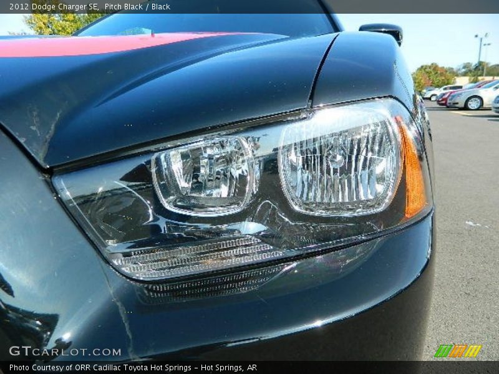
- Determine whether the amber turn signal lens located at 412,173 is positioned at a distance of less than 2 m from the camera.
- Yes.
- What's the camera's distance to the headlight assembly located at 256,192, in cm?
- Looks like 92.9 cm.
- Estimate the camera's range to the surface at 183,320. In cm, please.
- Its depth is about 87.2 cm.
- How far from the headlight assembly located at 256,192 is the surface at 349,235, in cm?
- Best guess: 14.6 cm.
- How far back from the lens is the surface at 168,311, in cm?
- The depth is 87.9 cm.
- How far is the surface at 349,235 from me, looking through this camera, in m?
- About 0.933 m from the camera.
